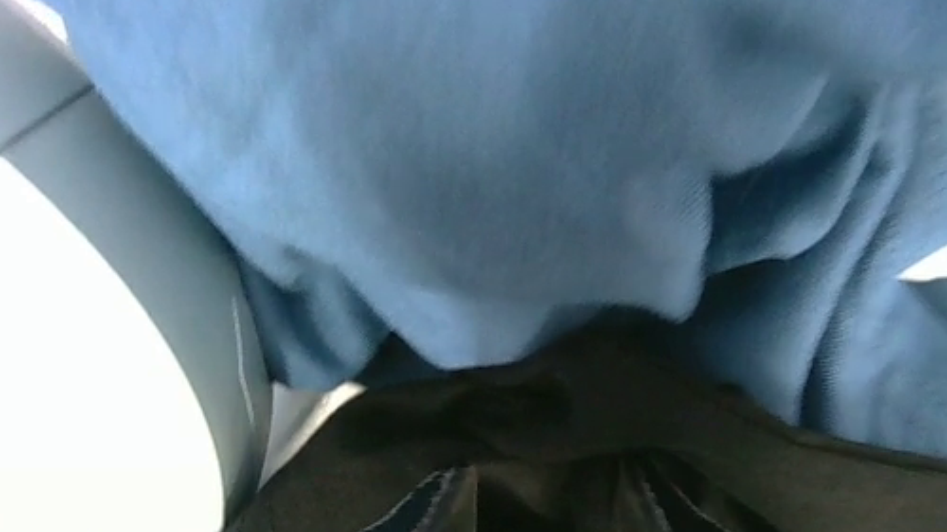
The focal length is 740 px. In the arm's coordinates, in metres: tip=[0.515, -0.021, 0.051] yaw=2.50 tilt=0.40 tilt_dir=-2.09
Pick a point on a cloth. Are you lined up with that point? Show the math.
Cloth: pixel (472, 141)
Going straight down, the gripper lands at: (544, 471)
Offset right in the image ~ -0.006 m
Offset up in the image ~ 0.069 m
Image right, in the arm's axes = (cos(yaw), sin(yaw)) = (cos(2.50), sin(2.50)) = (-0.801, 0.598)
Image up, in the arm's axes = (-sin(yaw), cos(yaw)) = (-0.598, -0.801)
Move = offset right * image right + offset up * image up = -0.006 * (-0.801, 0.598) + 0.069 * (-0.598, -0.801) = (-0.036, -0.059) m
Target = tip + move = (0.515, -0.021) + (-0.036, -0.059) = (0.479, -0.080) m
Distance to move = sqrt((-0.036)**2 + (-0.059)**2) = 0.069 m
Lined up (within 0.02 m)? 0.069 >= 0.02, so no
